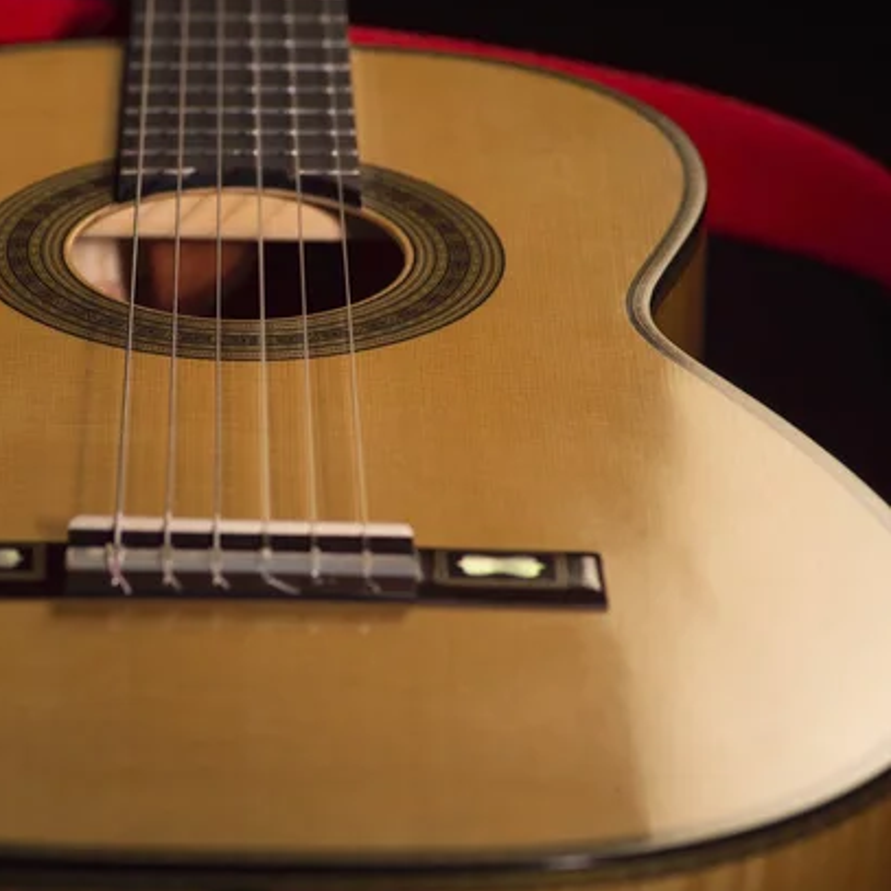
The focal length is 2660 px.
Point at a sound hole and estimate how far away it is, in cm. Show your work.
Pixel: (237, 255)
Edge pixels: (71, 255), (403, 259)
Span in the image = sqrt((403 - 71)^2 + (259 - 255)^2) = 332 px
Real span: about 9.6 cm
Depth = focal length * real span / span in the image = 2660 * 9.6 / 332 = 76.9 cm
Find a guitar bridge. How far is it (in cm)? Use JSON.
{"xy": [235, 563], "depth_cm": 59.6}
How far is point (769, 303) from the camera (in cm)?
96.3
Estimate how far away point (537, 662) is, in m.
0.578
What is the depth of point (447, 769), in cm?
55.4
